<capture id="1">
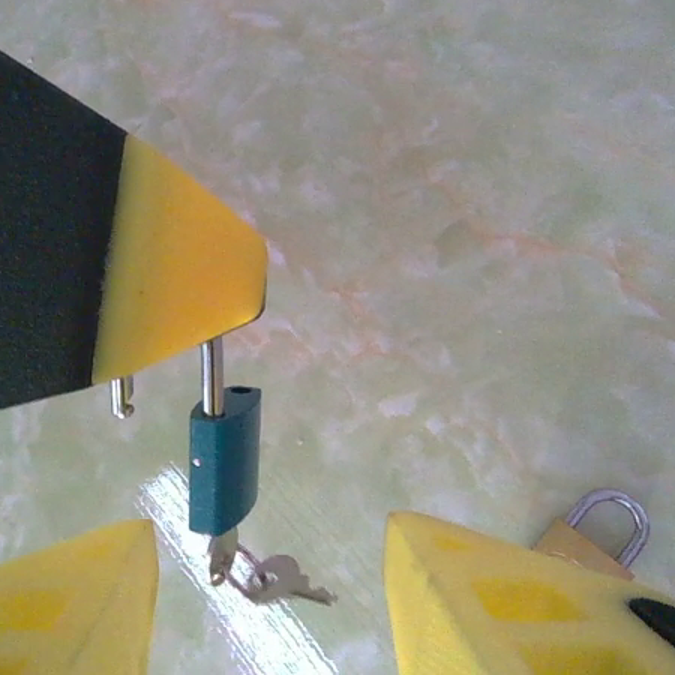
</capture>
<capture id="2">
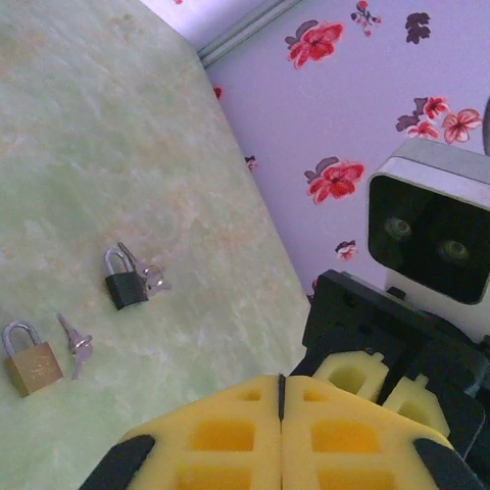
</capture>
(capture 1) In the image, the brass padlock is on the right.
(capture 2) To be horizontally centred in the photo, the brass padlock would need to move right.
